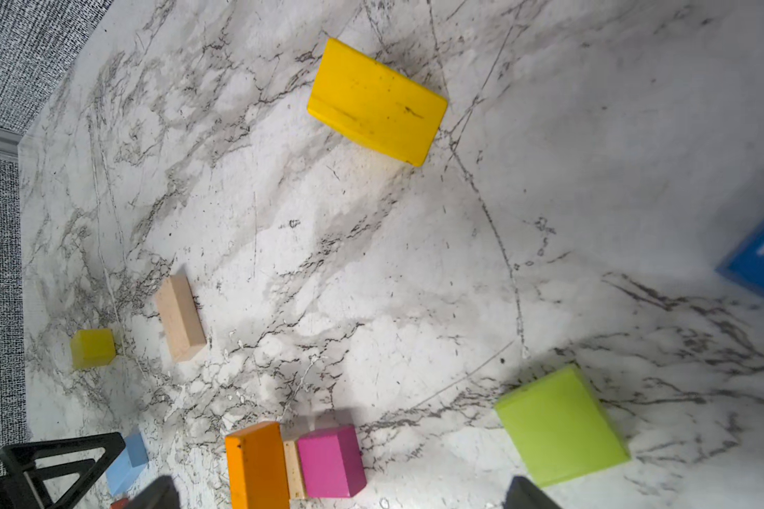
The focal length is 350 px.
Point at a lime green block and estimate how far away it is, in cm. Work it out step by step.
Pixel: (560, 426)
Opposite edges: (519, 453), (602, 408)
Span in pixels = √((602 - 519)² + (453 - 408)²) = 94 px
True span ≈ 3.1 cm
Depth = focal length × true span / span in pixels = 350 × 3.1 / 94 = 11.5 cm
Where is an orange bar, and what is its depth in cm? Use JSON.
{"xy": [258, 491], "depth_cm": 18.0}
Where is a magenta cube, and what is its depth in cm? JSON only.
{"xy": [330, 461], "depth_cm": 17.7}
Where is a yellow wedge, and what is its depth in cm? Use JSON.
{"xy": [377, 102], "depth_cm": 15.3}
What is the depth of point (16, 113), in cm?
59.5
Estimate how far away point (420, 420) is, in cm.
16.5
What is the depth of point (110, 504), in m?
0.348
